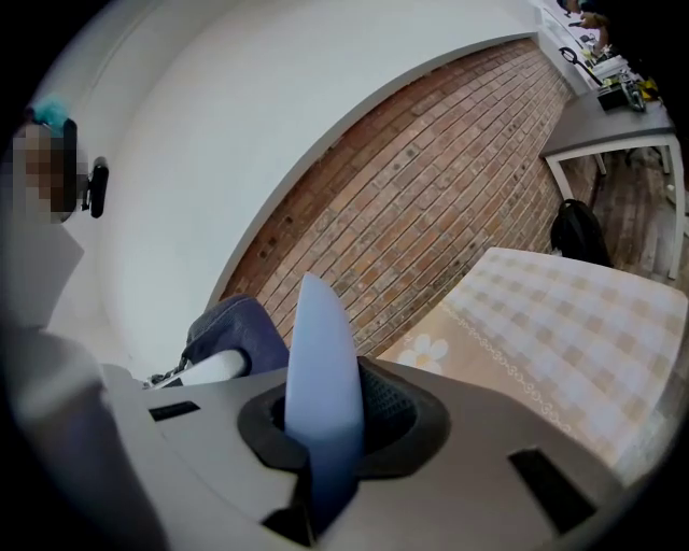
At what distance from the camera does the plate near (319, 377) appear? I need it in inches. 2.8
Please report the distance between the lens and point (427, 266). I need it in inches. 26.4
Need to know how much deeper point (242, 195) is than point (493, 304). I need it in inches. 5.1
